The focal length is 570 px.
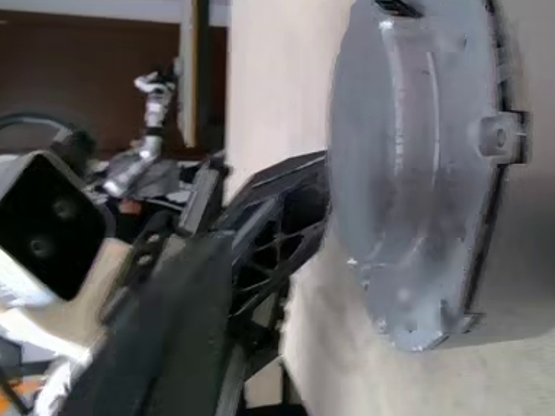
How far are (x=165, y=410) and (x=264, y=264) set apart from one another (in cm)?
11.1

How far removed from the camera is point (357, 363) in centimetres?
23.5

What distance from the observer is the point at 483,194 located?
0.08 metres

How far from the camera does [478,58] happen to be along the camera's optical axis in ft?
0.26

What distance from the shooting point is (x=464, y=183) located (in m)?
0.08

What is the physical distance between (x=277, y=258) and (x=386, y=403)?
71 mm

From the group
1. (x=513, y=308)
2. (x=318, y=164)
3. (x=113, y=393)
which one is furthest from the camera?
(x=318, y=164)

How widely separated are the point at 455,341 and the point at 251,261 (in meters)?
0.09

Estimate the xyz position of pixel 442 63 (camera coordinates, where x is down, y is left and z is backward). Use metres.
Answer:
(-0.022, -0.026, -0.085)

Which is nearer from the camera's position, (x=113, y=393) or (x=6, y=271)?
(x=113, y=393)

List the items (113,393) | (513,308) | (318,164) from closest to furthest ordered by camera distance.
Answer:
(113,393), (513,308), (318,164)

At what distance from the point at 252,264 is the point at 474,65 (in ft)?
0.37

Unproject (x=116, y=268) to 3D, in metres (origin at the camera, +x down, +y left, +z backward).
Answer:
(0.021, 0.057, -0.214)

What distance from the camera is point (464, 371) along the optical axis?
0.15 meters

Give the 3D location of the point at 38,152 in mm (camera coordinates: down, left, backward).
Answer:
(-19, 81, -202)

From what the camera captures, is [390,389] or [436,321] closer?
[436,321]

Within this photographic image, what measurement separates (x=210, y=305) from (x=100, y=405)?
2.6 cm

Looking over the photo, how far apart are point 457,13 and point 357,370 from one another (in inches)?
7.15

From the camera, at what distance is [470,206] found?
0.262ft

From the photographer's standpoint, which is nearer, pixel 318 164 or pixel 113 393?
pixel 113 393

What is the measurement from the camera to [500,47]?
7.6cm

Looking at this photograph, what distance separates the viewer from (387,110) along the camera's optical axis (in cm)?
9.2

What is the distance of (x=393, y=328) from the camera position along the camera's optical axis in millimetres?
109
